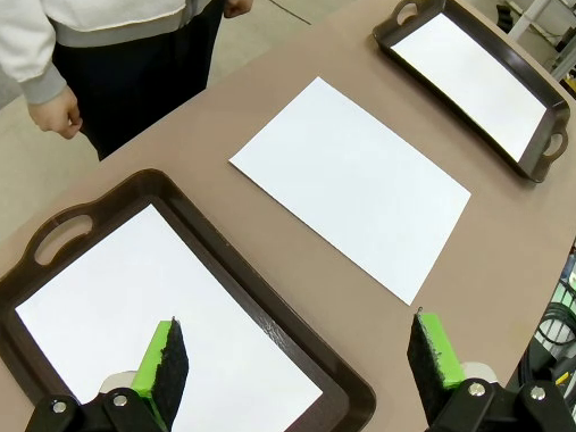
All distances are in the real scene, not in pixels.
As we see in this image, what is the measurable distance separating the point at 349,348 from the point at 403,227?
180 mm

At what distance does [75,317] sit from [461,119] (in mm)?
647

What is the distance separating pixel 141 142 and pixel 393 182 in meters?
0.350

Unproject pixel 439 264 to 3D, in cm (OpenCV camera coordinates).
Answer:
(20.5, 6.6, 53.1)

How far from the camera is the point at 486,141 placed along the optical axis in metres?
0.610

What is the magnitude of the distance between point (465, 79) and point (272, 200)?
0.447m

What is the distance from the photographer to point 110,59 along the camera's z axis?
56.9 centimetres

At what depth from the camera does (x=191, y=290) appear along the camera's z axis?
1.476 feet

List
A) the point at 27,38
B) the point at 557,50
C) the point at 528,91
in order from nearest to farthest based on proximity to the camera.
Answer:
the point at 27,38 → the point at 528,91 → the point at 557,50

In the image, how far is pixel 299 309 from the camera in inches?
18.61

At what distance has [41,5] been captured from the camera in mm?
412

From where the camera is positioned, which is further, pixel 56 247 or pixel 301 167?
pixel 301 167

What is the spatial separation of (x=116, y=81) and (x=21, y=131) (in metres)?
1.153

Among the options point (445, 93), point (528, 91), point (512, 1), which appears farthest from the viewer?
point (512, 1)

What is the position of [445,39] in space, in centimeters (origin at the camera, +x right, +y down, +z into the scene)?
(31.1, -34.5, 71.5)

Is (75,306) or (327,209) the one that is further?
(327,209)

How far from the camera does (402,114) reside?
2.033 feet

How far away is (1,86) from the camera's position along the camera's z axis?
4.838 feet

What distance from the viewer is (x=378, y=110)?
0.612m

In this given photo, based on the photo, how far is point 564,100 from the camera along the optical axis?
69.3cm

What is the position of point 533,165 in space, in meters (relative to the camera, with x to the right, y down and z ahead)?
(0.437, -0.087, 0.638)

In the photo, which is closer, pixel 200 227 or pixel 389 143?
pixel 200 227

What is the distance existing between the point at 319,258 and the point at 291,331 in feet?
0.323
